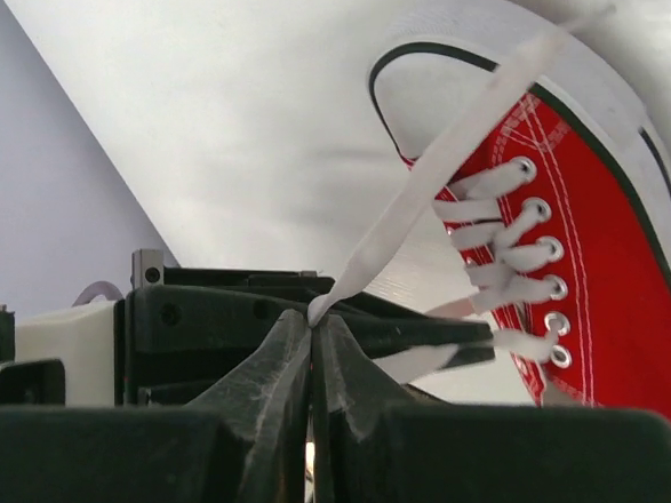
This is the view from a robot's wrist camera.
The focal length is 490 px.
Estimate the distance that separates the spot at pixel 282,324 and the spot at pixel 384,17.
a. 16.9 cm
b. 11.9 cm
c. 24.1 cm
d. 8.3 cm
a
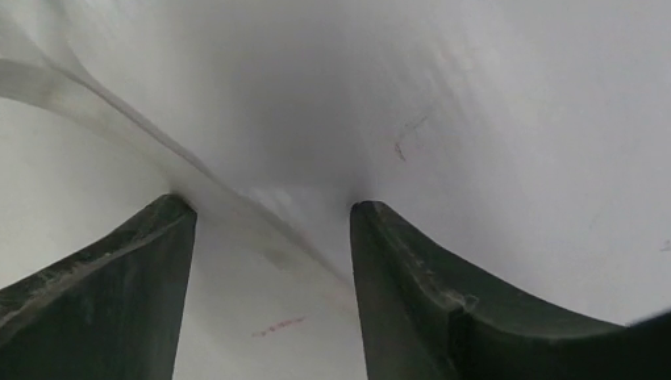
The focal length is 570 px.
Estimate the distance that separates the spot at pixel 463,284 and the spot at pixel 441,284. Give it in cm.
0.4 cm
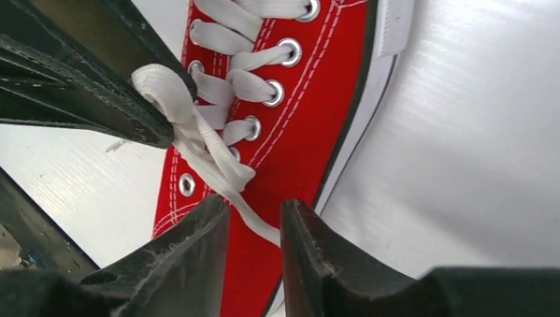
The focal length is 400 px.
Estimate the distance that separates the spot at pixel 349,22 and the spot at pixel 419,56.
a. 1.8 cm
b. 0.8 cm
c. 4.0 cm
c
